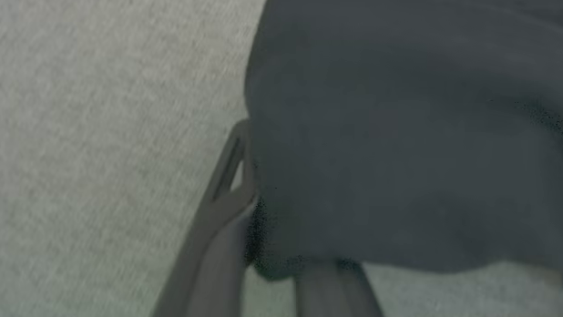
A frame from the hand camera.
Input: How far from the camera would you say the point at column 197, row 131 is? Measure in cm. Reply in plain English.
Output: The point at column 197, row 131 is at a depth of 15.0 centimeters.
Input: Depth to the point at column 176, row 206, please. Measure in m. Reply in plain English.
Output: The range from the camera to the point at column 176, row 206 is 0.142 meters.
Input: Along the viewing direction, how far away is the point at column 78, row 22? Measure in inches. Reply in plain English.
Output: The camera is separated from the point at column 78, row 22 by 6.6 inches.
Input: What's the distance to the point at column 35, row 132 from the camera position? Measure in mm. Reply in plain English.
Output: The point at column 35, row 132 is at a depth of 151 millimeters.
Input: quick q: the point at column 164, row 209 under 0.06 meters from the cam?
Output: no
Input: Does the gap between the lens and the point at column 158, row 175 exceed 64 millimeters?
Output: yes
